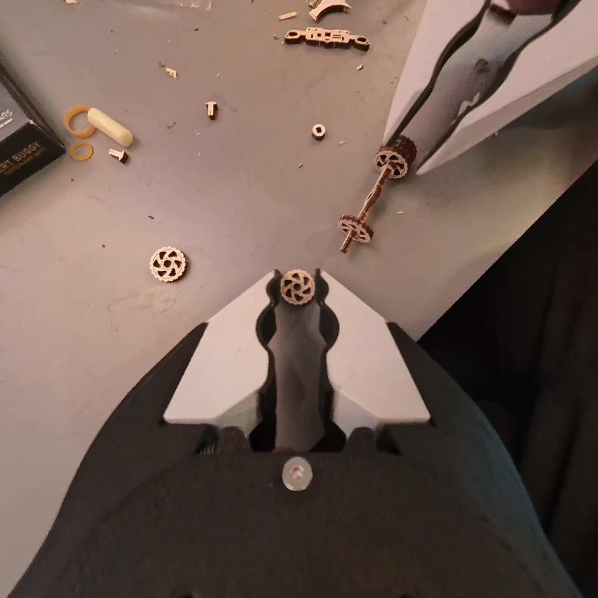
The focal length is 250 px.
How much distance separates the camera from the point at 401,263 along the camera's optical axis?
156 millimetres

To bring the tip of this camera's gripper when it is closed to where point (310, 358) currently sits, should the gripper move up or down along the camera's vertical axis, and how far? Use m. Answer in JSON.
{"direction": "down", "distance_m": 0.051}

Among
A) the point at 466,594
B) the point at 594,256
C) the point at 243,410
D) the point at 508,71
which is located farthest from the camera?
the point at 594,256

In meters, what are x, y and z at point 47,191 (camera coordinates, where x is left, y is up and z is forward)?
(0.159, 0.068, 0.159)

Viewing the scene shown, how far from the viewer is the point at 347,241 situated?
14.7 centimetres

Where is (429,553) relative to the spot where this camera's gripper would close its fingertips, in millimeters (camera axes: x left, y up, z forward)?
(-21, -56, -112)

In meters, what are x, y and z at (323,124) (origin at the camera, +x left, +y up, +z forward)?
(-0.016, 0.115, 0.165)

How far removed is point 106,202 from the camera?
15.8 cm

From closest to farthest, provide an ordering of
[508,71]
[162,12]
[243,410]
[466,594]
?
1. [466,594]
2. [243,410]
3. [508,71]
4. [162,12]

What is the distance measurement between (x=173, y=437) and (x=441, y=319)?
0.780 feet

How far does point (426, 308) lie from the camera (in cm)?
15.3

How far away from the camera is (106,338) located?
0.150 metres

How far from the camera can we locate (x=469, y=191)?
6.33 inches

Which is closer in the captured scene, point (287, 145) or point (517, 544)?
point (517, 544)

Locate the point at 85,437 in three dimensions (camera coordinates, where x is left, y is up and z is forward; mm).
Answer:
(122, -79, 144)

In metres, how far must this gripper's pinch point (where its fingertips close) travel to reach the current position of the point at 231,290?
0.043

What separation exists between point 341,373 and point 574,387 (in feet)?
0.700

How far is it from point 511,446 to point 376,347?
183 mm

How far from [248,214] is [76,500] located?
0.144 meters

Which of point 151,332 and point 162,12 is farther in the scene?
point 162,12

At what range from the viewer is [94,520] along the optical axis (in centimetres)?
4.6

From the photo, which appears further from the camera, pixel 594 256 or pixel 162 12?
pixel 594 256

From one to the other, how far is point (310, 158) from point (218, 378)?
148 millimetres

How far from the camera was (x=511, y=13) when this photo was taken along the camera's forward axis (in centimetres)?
17.1

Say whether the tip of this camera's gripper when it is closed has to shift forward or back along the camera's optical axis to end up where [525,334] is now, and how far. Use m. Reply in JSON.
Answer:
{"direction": "forward", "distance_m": 0.063}

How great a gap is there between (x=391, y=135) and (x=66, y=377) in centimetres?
22.4

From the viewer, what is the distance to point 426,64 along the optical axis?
10.5 cm
